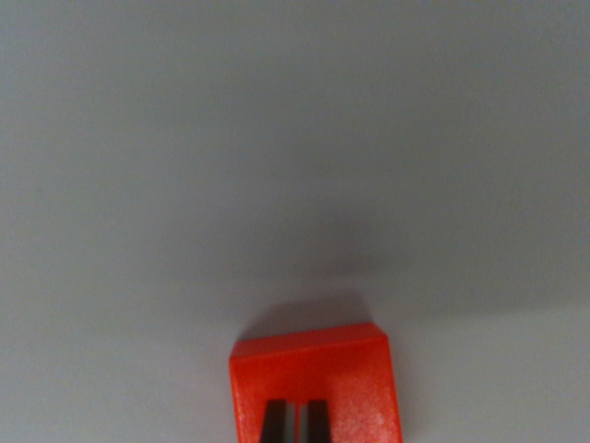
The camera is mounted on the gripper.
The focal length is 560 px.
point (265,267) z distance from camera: 173 mm
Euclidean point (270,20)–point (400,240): 78 mm
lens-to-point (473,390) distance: 178 mm
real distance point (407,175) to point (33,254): 115 mm
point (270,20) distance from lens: 171 mm
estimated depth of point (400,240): 176 mm
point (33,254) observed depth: 168 mm
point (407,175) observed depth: 175 mm
